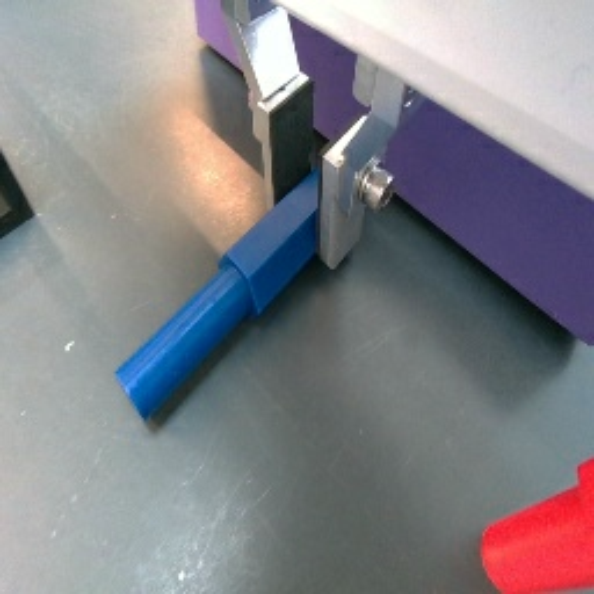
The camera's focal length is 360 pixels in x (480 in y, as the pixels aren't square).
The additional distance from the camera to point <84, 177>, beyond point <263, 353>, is 3.2 cm.
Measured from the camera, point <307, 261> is 14.6 cm away.
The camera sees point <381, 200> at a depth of 12.2 cm.
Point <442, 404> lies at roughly 12.8 cm from the camera.
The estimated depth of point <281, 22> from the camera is 12.6 cm.
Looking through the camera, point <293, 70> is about 13.3 cm away.
